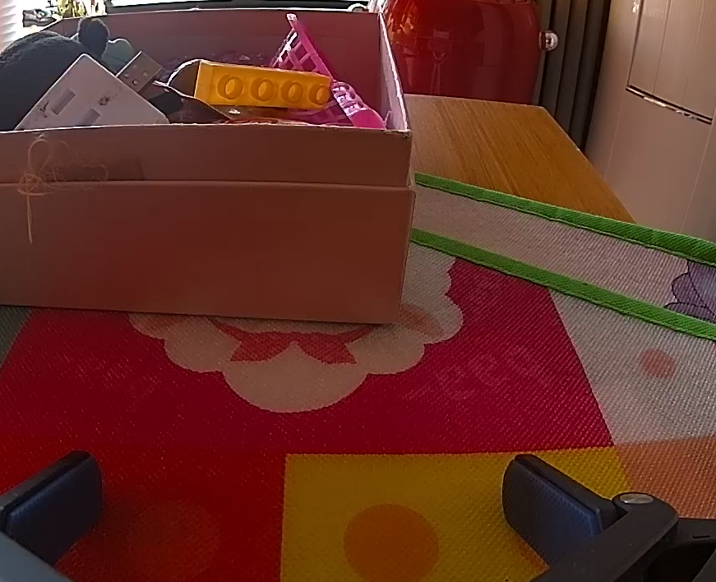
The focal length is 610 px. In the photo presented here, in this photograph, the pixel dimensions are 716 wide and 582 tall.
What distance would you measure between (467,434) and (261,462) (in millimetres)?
60

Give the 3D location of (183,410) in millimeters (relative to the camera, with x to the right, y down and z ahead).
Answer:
(-51, 35, 174)

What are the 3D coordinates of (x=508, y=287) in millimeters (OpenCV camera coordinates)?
(59, -2, 236)

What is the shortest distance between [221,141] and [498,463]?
121mm

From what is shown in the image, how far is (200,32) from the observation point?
31.3cm

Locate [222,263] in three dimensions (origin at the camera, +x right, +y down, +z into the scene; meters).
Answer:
(-0.043, -0.009, 0.193)

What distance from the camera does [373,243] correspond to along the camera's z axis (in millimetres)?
190

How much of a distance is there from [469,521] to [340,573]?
36mm

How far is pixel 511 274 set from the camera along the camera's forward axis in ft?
0.793

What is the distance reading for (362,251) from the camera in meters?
0.192

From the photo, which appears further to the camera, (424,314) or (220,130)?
(424,314)

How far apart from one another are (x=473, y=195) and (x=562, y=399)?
0.134 meters

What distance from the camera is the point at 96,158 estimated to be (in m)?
0.171

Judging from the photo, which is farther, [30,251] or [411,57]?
[411,57]

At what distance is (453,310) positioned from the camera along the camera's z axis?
0.732ft

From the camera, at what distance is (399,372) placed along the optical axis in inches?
7.65

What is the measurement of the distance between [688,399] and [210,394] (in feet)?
0.522

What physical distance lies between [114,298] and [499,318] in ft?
0.450

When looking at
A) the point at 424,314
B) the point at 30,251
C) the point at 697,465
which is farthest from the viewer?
the point at 424,314

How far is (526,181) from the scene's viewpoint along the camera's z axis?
322mm

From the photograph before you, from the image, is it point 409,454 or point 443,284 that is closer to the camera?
point 409,454

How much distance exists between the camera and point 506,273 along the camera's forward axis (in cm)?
24.3

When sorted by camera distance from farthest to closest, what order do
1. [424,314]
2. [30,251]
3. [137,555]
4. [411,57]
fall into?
[411,57], [424,314], [30,251], [137,555]
